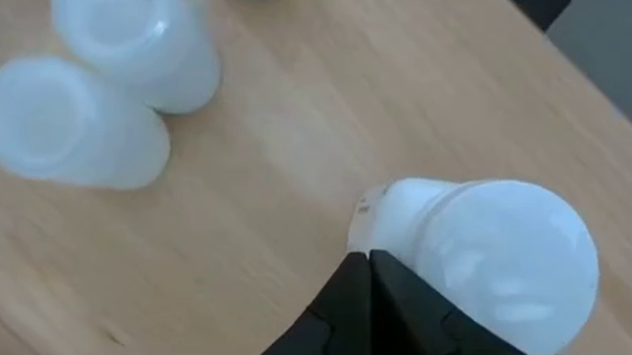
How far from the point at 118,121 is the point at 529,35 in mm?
153

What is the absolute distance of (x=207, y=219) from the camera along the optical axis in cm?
17.4

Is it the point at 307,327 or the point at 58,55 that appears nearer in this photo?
the point at 307,327

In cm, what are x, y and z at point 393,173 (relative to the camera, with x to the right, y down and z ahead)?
(3.0, -0.1, 17.7)

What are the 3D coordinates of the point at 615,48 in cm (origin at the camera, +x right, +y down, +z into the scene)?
(62.4, -26.8, 94.9)

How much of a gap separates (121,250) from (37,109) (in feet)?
0.239

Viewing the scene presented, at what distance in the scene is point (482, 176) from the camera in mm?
177

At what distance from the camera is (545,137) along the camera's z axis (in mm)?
178

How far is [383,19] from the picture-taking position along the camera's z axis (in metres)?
0.180

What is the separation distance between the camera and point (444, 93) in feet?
0.586

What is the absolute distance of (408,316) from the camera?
0.071 metres

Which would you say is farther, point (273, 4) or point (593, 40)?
point (593, 40)

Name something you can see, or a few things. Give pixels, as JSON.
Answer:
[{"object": "white bottle", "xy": [493, 262]}]

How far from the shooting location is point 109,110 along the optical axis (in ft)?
0.400

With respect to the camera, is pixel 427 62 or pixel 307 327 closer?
pixel 307 327

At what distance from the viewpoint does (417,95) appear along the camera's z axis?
0.178 m

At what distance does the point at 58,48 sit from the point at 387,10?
12.7 cm

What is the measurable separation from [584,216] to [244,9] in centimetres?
15.5
